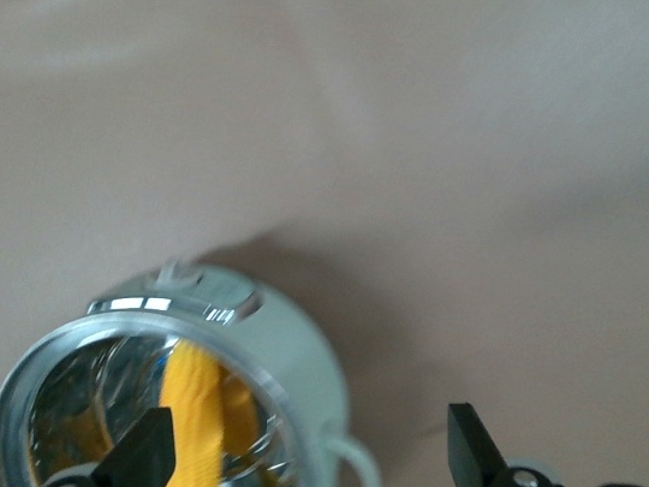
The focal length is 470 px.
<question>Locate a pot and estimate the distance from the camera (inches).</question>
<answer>(x=292, y=350), 13.2 inches</answer>
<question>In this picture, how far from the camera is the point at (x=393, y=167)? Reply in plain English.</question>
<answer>Estimated at 15.0 inches.</answer>
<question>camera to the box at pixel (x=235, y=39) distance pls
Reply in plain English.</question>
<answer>I can't find the box in this picture.</answer>
